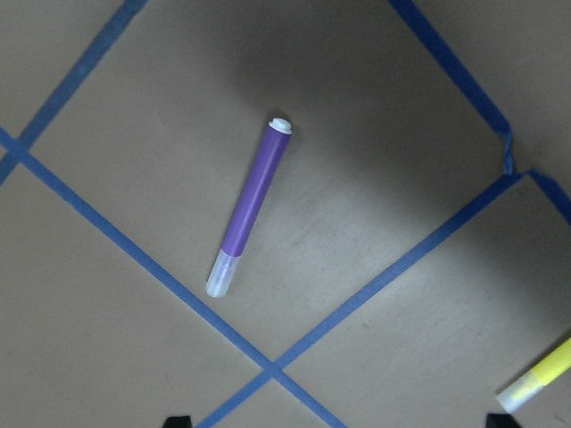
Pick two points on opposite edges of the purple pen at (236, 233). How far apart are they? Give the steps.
Actual size: about 13.6 cm
Edges: (211, 296), (283, 118)
Apparent size = sqrt((283 - 211)^2 + (296 - 118)^2) = 192 px
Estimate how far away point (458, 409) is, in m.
0.386
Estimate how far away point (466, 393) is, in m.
0.380
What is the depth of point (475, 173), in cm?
31.3
